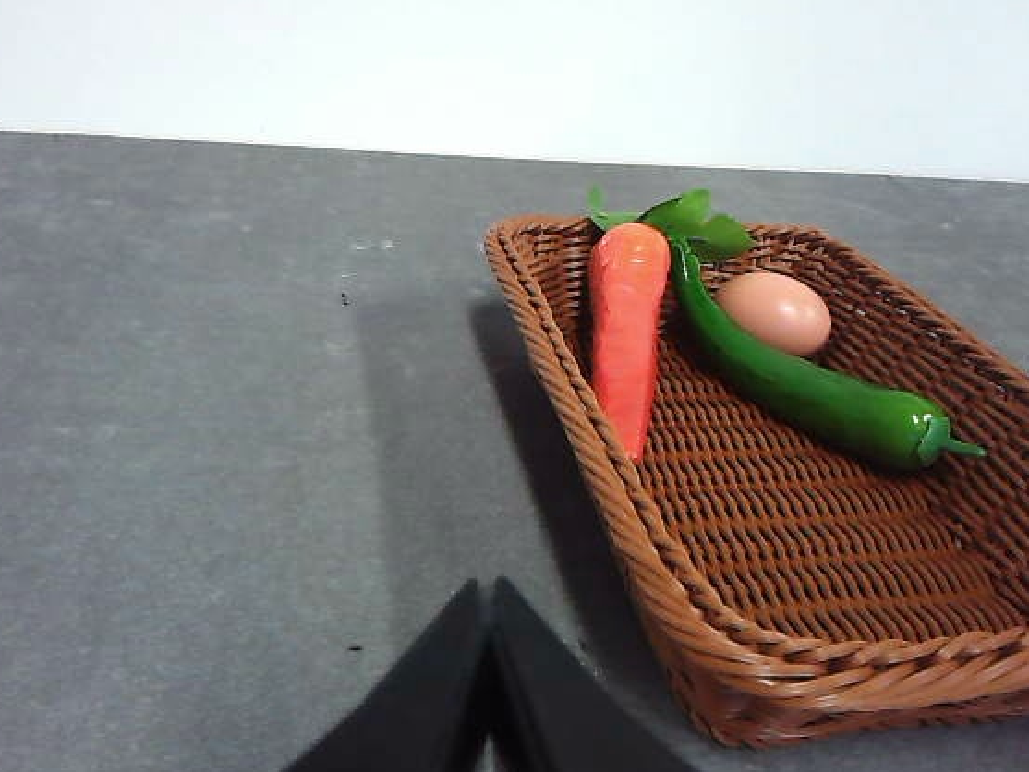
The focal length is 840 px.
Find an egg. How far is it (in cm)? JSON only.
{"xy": [774, 313], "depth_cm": 41.1}
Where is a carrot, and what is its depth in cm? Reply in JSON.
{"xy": [627, 335], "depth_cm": 36.5}
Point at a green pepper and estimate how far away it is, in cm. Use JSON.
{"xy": [798, 386], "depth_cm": 37.1}
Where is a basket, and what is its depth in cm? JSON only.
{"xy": [808, 649], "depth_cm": 19.6}
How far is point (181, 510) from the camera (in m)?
0.31
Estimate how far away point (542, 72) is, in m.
0.69
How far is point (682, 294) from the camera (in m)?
0.42
